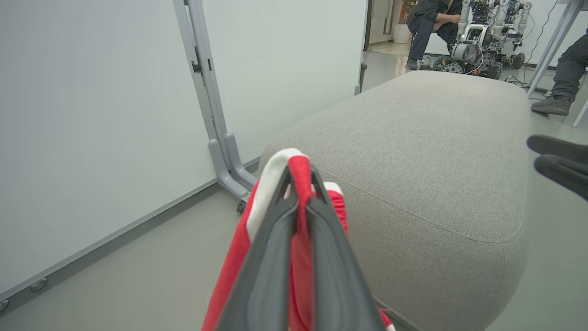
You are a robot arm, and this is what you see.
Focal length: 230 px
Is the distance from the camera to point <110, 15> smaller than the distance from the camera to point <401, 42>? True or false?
True.

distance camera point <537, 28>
About 2.49m.

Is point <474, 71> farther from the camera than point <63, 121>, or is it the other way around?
Point <474, 71>.

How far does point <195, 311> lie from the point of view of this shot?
About 0.54m.

